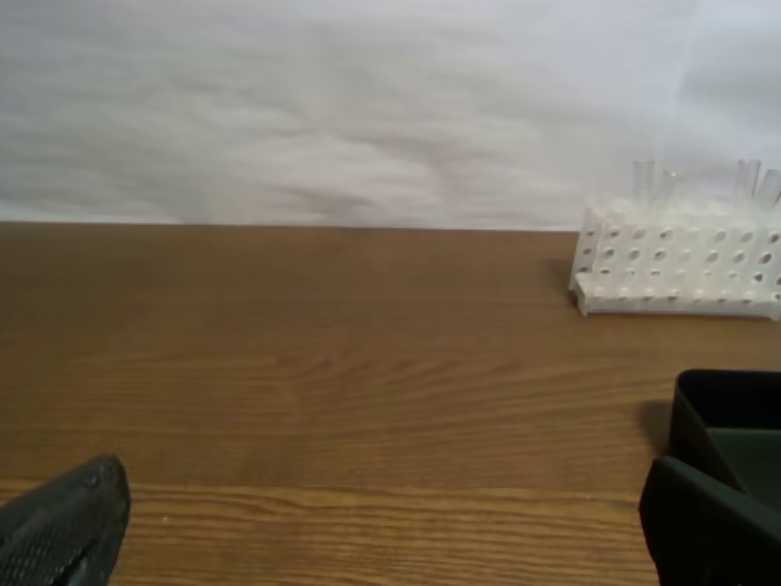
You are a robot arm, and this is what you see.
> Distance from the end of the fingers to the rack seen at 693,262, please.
Distance is 439 millimeters.
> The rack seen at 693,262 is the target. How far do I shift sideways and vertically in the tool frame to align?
It's 242 millimeters to the right and 100 millimeters down in the gripper's frame.
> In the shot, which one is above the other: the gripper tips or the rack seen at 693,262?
The rack seen at 693,262 appears above the gripper tips in the shot.
